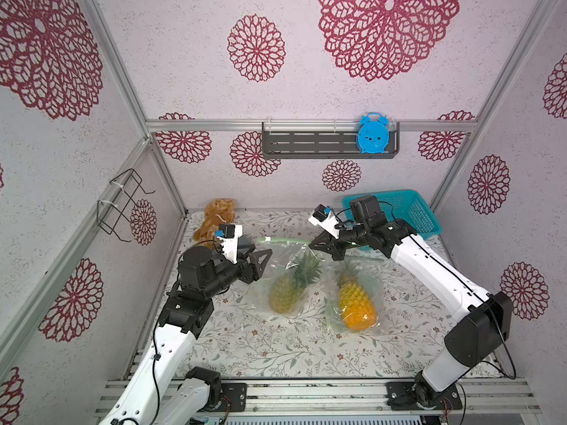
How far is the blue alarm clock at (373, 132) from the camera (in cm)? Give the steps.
Endpoints: (357, 132), (389, 132)
Physical span ≈ 10.8 cm
Apparent span = 389 − 357 = 32 px
Focal length ≈ 260 px
Distance = focal length × physical span ÷ apparent span = 260 × 10.8 ÷ 32 = 87.8 cm
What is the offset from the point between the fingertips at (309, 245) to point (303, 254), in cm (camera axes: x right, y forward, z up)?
-1.8, -1.0, -2.4
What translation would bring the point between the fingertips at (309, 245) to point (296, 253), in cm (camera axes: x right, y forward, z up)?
-3.8, -1.4, -2.0
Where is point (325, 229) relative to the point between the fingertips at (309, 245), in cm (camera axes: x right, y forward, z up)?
3.5, -8.8, 4.5
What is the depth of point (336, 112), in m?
0.933
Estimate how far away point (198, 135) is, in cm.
99.1
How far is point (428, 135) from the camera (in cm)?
100.5
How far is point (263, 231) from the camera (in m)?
1.165
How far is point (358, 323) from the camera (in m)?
0.807
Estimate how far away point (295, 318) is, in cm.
91.1
